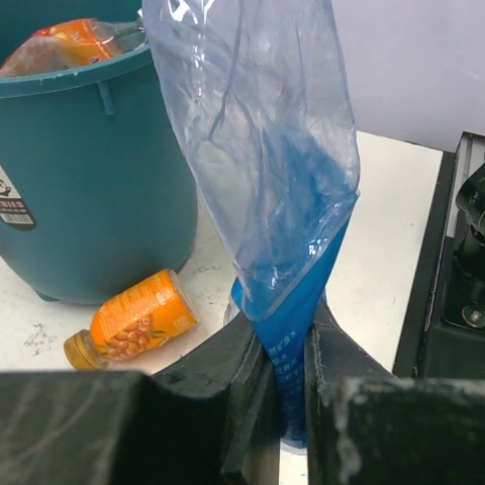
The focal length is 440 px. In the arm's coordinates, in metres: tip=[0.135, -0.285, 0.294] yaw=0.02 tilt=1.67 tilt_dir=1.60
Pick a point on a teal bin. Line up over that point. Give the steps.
Teal bin: pixel (50, 151)
Where the gripper would land: (292, 297)
Gap right in the image ~ -0.179 m
Gap up in the image ~ 0.175 m
Image right, in the arm's axes = (cos(yaw), sin(yaw)) = (cos(0.02), sin(0.02)) = (1.000, 0.020)
Image up, in the arm's axes = (-sin(yaw), cos(yaw)) = (-0.020, 1.000)
Move = gap right * image right + gap up * image up = -0.179 * (1.000, 0.020) + 0.175 * (-0.020, 1.000) = (-0.182, 0.171) m
New position = tip + move = (0.135, -0.285) + (-0.182, 0.171) = (-0.047, -0.114) m
Length of the move = sqrt((-0.182)**2 + 0.171**2) = 0.250 m
Lined up before moving (within 0.02 m)? 0.250 >= 0.02, so no
